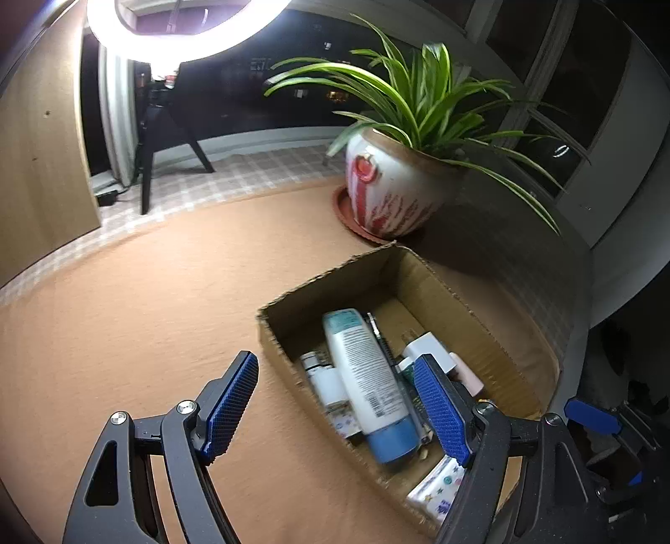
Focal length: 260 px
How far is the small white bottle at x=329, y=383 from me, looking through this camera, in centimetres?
Roughly 20.2 centimetres from the viewpoint.
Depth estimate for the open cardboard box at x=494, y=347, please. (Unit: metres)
0.218 metres from the camera.
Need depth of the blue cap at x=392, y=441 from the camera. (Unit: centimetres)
That's 17.4 centimetres.
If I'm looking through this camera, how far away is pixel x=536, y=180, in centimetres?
Estimated at 102.4 centimetres.
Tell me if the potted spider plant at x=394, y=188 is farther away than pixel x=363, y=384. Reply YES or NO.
YES
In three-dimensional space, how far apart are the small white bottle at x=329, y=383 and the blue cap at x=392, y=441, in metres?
Close to 0.072 metres.
